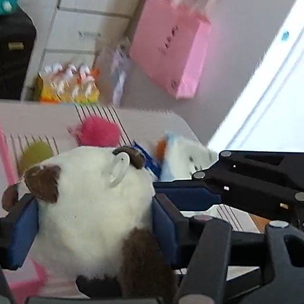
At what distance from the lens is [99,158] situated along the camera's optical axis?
0.147m

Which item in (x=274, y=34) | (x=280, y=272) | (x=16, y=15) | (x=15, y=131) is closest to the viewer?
(x=280, y=272)

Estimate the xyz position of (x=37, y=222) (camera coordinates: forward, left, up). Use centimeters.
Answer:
(13.6, 4.6, -3.0)

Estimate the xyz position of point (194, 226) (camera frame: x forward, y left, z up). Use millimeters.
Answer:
(117, -15, -25)

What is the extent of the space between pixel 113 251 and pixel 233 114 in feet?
3.194

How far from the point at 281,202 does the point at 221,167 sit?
51 millimetres

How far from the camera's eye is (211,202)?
202mm

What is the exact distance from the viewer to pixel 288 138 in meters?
1.304

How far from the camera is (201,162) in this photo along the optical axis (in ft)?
1.711

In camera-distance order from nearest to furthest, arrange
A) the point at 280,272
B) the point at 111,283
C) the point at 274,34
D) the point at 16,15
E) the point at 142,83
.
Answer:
the point at 280,272, the point at 111,283, the point at 274,34, the point at 16,15, the point at 142,83

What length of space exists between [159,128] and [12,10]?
64.1 centimetres

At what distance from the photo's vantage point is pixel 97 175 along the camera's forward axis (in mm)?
142

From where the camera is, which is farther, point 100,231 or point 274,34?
point 274,34

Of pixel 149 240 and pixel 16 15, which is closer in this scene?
pixel 149 240

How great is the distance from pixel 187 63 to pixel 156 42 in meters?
0.177

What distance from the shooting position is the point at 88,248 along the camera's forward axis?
0.131 metres

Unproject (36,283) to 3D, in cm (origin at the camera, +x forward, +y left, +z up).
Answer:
(21.4, 7.5, -9.0)

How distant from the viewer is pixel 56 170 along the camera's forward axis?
0.144m

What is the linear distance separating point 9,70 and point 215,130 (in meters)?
0.679

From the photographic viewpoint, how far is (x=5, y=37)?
91.9 cm

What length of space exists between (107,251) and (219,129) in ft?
3.216

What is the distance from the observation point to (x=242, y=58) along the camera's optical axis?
988 millimetres

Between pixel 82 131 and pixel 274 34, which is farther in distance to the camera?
pixel 274 34
